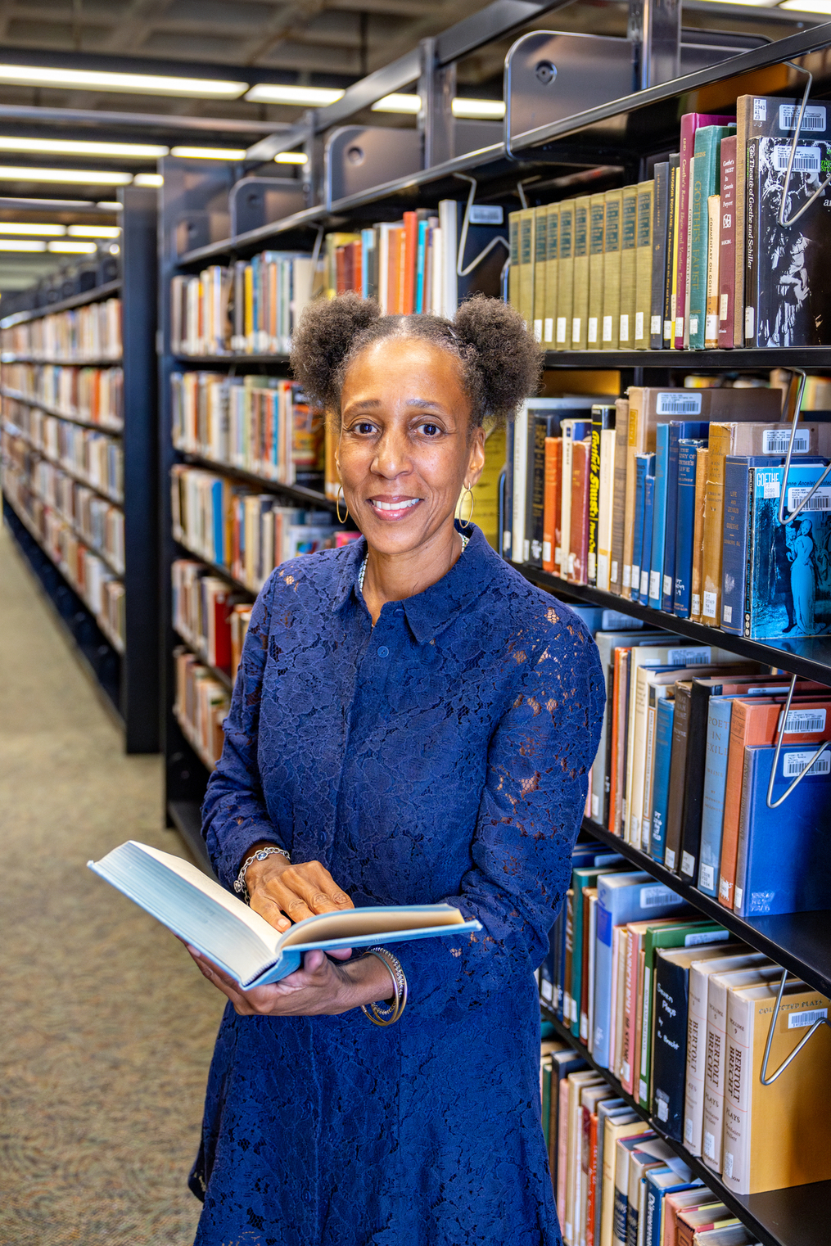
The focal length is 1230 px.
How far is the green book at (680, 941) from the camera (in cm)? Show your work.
Edge pixels: (717, 923), (634, 1098)
Actual span: about 30.4 cm
Span in the image = sqrt((717 - 634)^2 + (1098 - 923)^2) = 194 px
Depth = focal length * actual span / span in the image = 1230 * 30.4 / 194 = 192.7 cm
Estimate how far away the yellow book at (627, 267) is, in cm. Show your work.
Edge pixels: (630, 185), (626, 349)
Actual span: about 24.8 cm
Span in the image = sqrt((630 - 626)^2 + (349 - 185)^2) = 164 px
Depth = focal length * actual span / span in the image = 1230 * 24.8 / 164 = 186.0 cm
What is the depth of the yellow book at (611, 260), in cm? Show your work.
Edge pixels: (613, 190), (610, 349)
Actual span: about 24.6 cm
Span in the image = sqrt((613 - 610)^2 + (349 - 190)^2) = 159 px
Depth = focal length * actual span / span in the image = 1230 * 24.6 / 159 = 190.3 cm
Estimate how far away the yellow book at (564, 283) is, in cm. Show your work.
Edge pixels: (566, 200), (563, 350)
Actual span: about 25.0 cm
Span in the image = sqrt((566 - 563)^2 + (350 - 200)^2) = 150 px
Depth = focal length * actual span / span in the image = 1230 * 25.0 / 150 = 205.0 cm
